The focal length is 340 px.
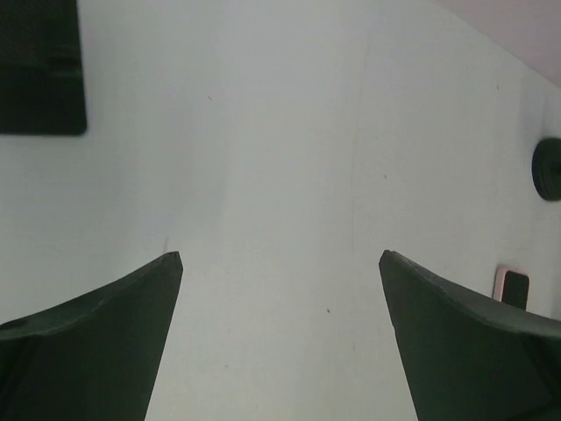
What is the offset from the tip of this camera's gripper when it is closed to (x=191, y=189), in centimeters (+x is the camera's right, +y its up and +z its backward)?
(-8.2, 3.9, -16.3)

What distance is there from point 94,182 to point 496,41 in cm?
58.3

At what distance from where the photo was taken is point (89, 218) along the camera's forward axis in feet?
0.90

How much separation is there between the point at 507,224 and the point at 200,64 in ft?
1.68

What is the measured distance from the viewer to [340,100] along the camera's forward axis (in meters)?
0.39

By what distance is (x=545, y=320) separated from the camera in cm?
7.6

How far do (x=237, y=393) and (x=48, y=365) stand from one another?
300 millimetres

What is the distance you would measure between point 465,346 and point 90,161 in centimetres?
28.8

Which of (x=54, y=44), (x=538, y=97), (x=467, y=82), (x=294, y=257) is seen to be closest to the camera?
(x=54, y=44)

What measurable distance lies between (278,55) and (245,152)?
0.11m

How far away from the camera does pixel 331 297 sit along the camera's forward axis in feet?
1.26

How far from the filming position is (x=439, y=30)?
1.544 ft

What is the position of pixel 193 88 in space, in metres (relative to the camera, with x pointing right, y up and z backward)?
(-0.083, 0.115, -0.314)

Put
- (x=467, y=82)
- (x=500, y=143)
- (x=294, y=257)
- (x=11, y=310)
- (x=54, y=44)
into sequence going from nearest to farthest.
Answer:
(x=54, y=44), (x=11, y=310), (x=294, y=257), (x=467, y=82), (x=500, y=143)

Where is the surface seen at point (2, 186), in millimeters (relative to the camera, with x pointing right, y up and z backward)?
(-206, 20, -249)

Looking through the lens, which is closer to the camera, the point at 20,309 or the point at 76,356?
the point at 76,356

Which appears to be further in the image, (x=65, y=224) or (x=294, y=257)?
(x=294, y=257)

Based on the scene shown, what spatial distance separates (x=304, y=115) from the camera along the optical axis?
0.37m

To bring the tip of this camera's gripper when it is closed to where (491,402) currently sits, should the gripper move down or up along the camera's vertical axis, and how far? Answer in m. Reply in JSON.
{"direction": "down", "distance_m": 0.022}

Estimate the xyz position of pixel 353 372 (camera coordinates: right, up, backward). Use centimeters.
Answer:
(8.2, -18.5, -39.7)

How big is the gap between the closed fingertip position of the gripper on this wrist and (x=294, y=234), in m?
0.21

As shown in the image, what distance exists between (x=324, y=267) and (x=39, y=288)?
0.26 metres

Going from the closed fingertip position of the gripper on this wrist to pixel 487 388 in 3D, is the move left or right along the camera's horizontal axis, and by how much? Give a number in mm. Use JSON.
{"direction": "right", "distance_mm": 45}

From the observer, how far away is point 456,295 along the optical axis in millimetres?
95

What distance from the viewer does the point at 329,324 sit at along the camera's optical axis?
0.38m

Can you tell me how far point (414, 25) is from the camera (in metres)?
0.45

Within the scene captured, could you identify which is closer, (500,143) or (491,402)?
(491,402)
